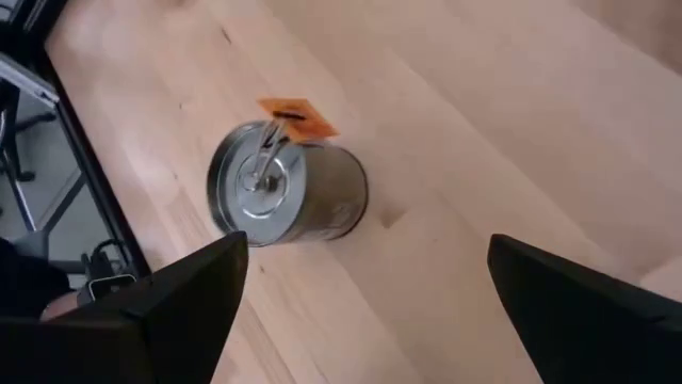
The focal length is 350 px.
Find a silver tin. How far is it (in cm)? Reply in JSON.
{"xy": [309, 206], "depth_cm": 19.9}
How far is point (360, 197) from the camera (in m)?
0.262
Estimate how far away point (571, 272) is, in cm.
7.8
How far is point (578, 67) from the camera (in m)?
0.215
